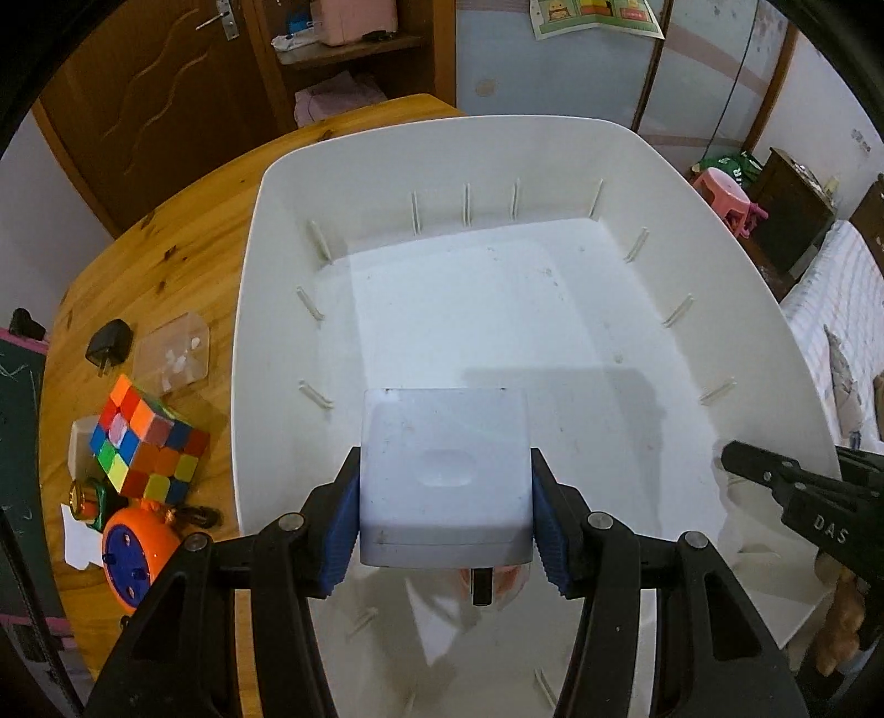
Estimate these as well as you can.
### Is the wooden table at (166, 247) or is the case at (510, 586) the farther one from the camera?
wooden table

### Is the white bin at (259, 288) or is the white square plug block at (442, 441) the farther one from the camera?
white bin

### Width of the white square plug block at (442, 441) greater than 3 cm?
yes

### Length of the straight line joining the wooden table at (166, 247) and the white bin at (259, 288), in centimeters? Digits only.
28

